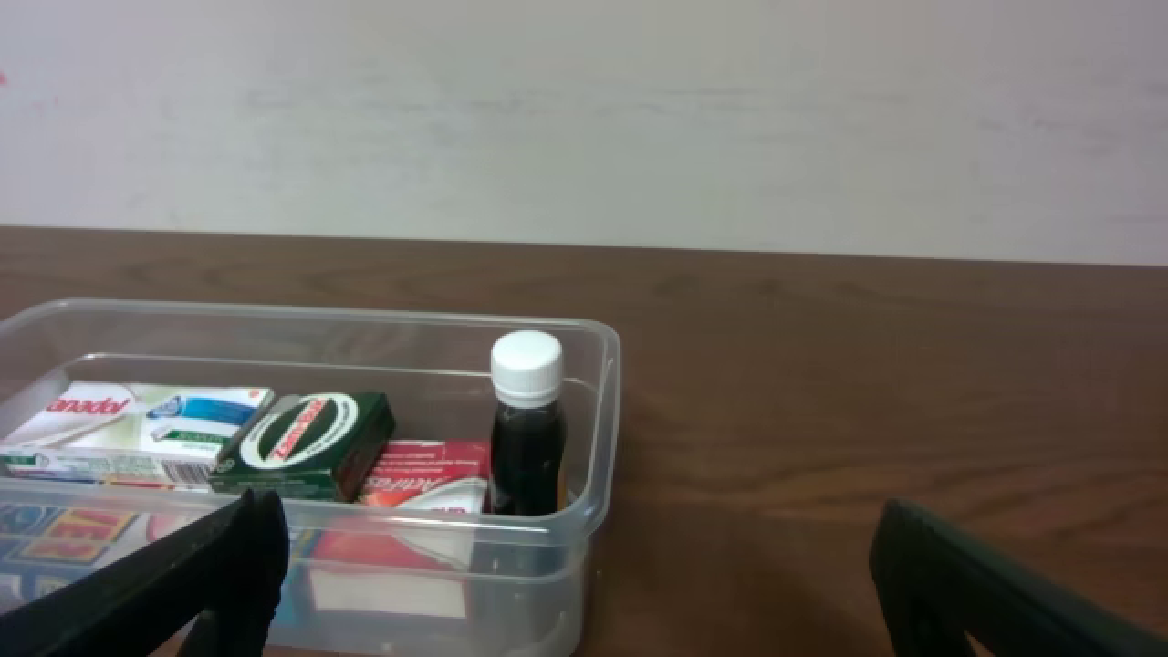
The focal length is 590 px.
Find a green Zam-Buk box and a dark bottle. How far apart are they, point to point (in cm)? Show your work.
Green Zam-Buk box: at (305, 453), depth ~ 27.1 cm
Dark bottle: at (524, 354), depth ~ 23.8 cm
Gap in the image plane ~ 11.4 cm
Depth gap = 27.1 - 23.8 = 3.3 cm
Total distance = sqrt(gap in the image plane**2 + depth gap**2) = sqrt(11.4**2 + 3.3**2) = 11.9 cm
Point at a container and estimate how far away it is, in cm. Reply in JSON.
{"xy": [488, 601], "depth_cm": 22.4}
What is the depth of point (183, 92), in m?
0.573
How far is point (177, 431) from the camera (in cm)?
28.7
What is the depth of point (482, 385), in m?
0.324
